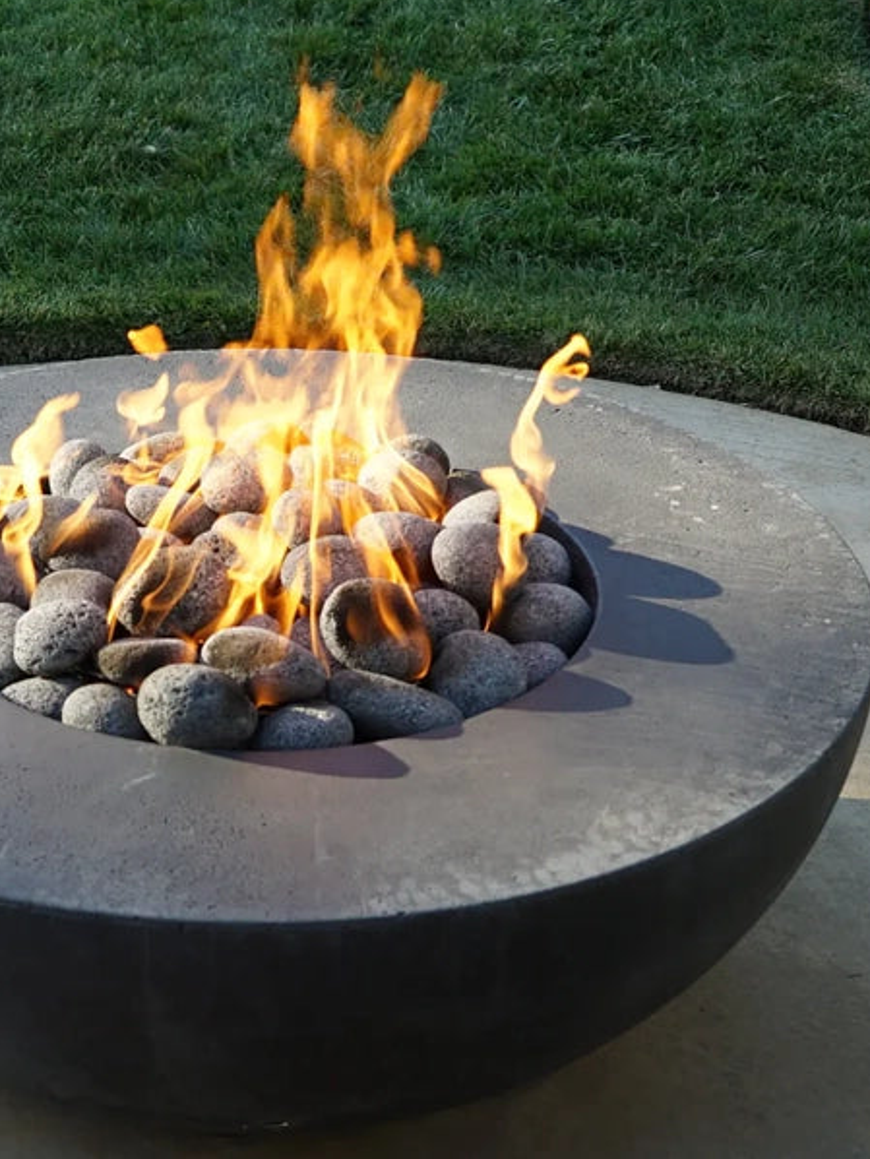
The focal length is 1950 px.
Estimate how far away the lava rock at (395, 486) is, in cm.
319.9
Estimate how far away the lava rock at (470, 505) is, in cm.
315.4
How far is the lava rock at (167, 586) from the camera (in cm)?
287.9
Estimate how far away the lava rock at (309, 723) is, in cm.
265.6
